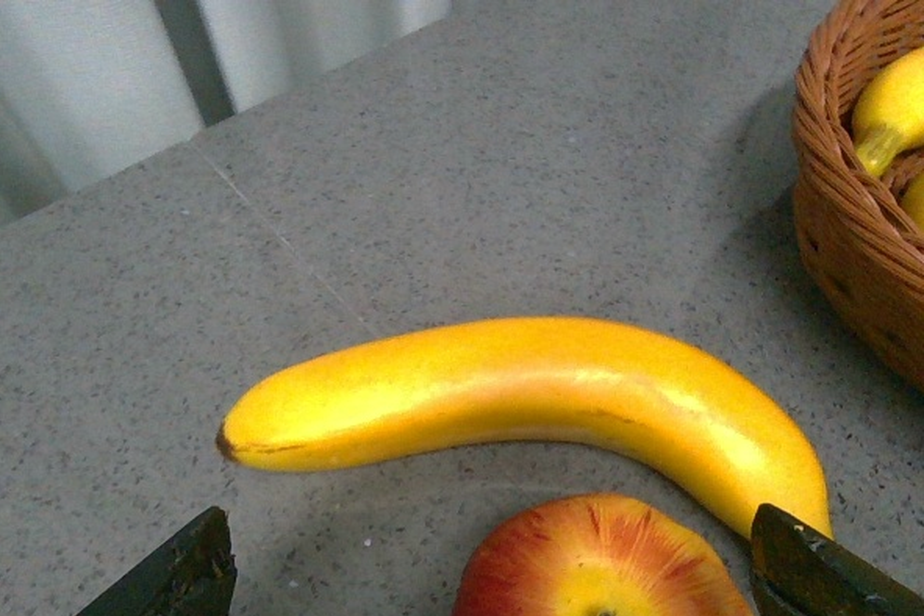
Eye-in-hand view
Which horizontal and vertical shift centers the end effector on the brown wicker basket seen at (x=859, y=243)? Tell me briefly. Move 5.0 in right and 0.5 in up.
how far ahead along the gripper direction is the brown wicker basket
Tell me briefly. Around 4.3 in forward.
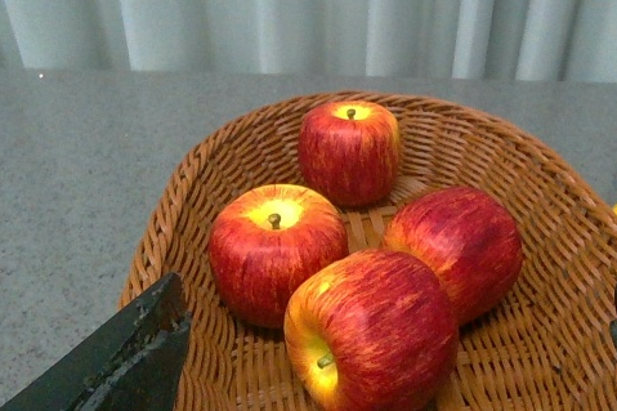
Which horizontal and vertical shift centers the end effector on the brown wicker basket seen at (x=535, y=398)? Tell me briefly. Move 3.1 in right and 5.5 in down.
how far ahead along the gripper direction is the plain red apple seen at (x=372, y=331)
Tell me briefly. Around 2.3 in forward.
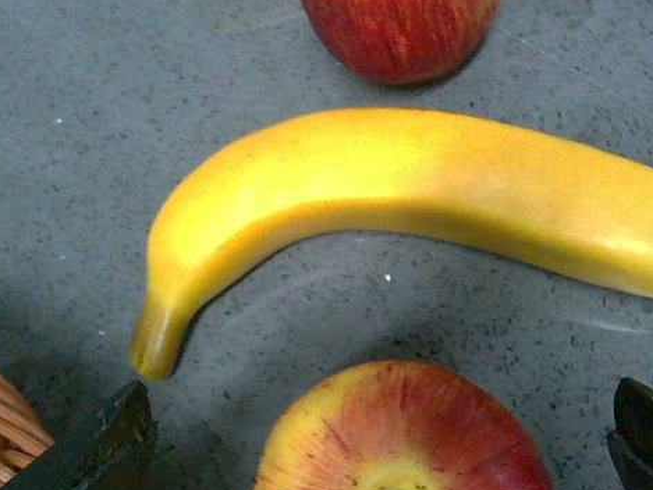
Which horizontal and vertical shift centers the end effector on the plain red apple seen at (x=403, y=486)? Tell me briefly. Move 0.3 in right and 0.9 in down.
